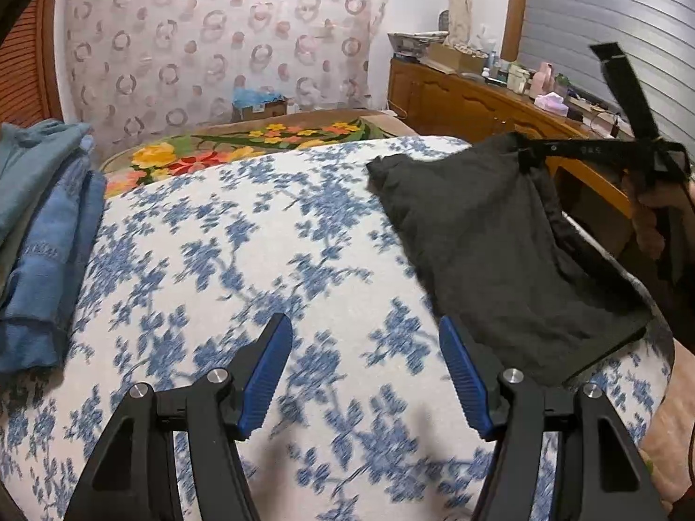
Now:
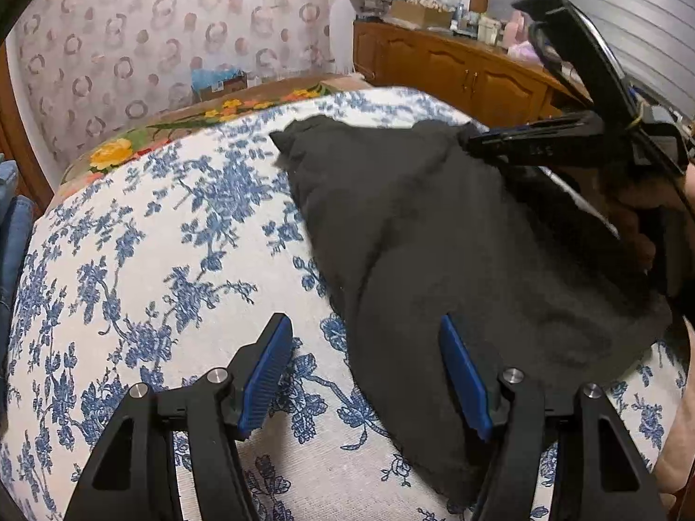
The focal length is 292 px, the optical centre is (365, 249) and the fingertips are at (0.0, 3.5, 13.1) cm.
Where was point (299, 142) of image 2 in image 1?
[391, 174]
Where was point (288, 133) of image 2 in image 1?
[382, 167]
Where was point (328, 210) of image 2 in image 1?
[418, 229]
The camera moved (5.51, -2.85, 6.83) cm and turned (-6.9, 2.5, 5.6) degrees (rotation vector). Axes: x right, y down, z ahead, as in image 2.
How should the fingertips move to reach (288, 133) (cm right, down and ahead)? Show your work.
Same point in image 1: (382, 167)
Lens distortion: too large to triangulate
Estimated depth ≈ 22.0 cm
Right of the camera ≈ -6.4 cm
Down from the camera ≈ -9.5 cm
From the fingertips = (right, down, depth) - fingertips = (-6.4, -9.5, 22.0) - (0.0, 3.5, 13.1) = (-6.4, -13.0, 8.9) cm
If I closed now, would that point be between the fingertips? no
